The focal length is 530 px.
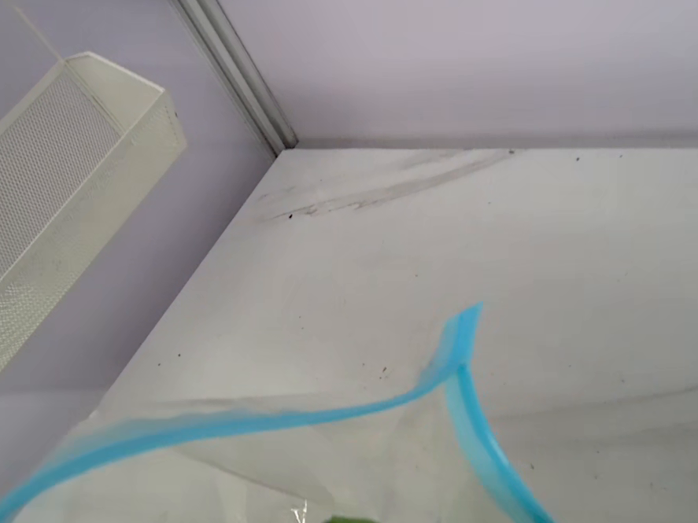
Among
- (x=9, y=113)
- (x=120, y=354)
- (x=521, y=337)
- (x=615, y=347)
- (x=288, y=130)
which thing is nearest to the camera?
(x=615, y=347)

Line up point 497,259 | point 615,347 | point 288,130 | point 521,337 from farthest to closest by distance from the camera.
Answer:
point 288,130, point 497,259, point 521,337, point 615,347

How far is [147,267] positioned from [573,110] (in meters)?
0.453

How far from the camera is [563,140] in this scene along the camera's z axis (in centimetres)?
48.8

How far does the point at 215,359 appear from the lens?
48.7cm

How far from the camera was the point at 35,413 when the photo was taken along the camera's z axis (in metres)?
0.521

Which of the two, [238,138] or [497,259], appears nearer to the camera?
[497,259]

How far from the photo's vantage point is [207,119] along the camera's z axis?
0.639m

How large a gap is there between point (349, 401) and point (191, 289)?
0.272 metres

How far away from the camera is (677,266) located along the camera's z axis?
1.146ft

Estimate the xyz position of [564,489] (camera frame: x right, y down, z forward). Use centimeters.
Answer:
(11.5, 11.7, 29.1)

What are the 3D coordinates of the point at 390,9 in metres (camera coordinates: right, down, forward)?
(0.033, -0.205, 0.493)

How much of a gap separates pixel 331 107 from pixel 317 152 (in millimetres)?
49

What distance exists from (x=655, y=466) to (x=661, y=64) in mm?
262

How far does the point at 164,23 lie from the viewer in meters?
0.589

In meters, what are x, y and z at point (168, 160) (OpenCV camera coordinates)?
(-0.163, -0.083, 0.468)

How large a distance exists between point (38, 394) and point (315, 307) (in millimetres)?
316

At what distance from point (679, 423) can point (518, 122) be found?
11.41 inches

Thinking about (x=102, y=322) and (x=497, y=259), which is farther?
(x=102, y=322)

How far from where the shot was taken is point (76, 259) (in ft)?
1.352

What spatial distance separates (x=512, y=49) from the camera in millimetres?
457

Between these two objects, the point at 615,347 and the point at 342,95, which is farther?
the point at 342,95

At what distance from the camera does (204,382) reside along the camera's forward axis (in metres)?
0.473
